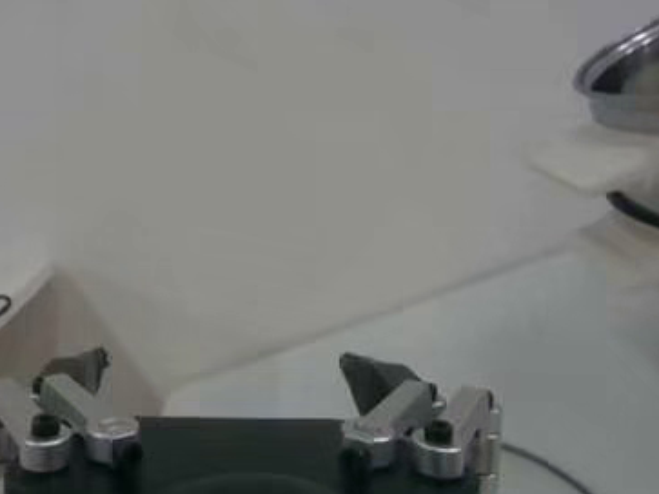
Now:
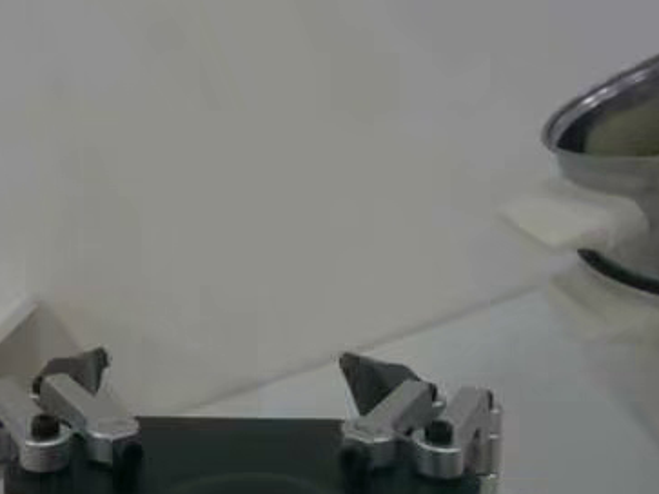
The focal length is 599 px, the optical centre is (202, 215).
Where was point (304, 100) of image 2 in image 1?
[322, 60]
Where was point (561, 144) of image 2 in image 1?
[595, 87]
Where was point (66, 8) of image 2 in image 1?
out of view
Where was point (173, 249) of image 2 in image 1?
[190, 214]
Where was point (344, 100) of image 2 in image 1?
[362, 59]
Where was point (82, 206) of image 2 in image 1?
[98, 172]
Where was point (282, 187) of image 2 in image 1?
[300, 150]
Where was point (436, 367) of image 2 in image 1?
[458, 328]
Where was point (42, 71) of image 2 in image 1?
[56, 36]
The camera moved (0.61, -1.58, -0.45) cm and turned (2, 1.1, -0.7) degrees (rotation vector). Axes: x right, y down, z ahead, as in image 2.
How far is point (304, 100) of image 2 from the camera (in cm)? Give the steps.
Match in image 1: (322, 60)
Lens distortion: small
With the camera's turn undone = (322, 60) rotated by (-2, -1.1, 0.7) degrees = (311, 84)
Parallax in y = 84 - 100 = -16 px
Pixels from centre = 84 - 215 = -131 px
Depth = (focal length * move down - pixels from centre * move ahead) / parallax = (599 * (-1.58) - (-131) * (-0.45)) / (-16) = (-946.42 - 58.95) / (-16) = -1005.37 / (-16) = 62.8 cm
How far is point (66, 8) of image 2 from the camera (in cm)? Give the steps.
Match in image 1: out of view, so can't triangulate
Estimated depth ≈ 63.9 cm
